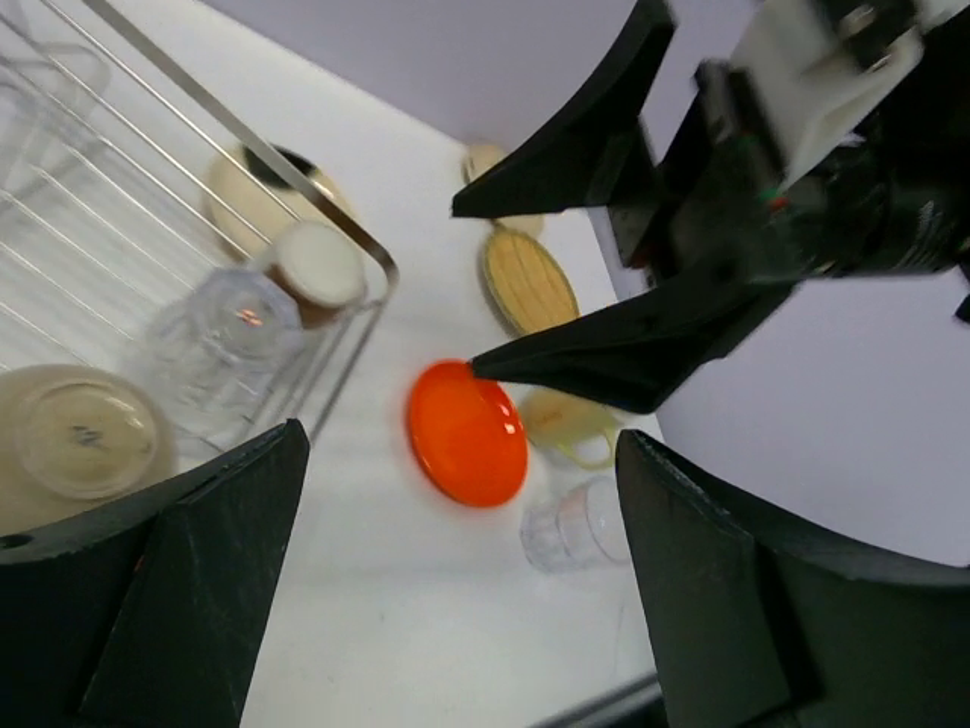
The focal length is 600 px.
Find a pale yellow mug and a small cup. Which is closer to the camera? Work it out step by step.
Pale yellow mug: at (561, 420), depth ≈ 61.2 cm
Small cup: at (311, 261), depth ≈ 38.9 cm
Depths: 38.9 < 61.2
Answer: small cup
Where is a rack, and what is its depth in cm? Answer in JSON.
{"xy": [112, 135], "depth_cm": 45.1}
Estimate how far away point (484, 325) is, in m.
0.688
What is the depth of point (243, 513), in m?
0.111
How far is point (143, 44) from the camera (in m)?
0.374
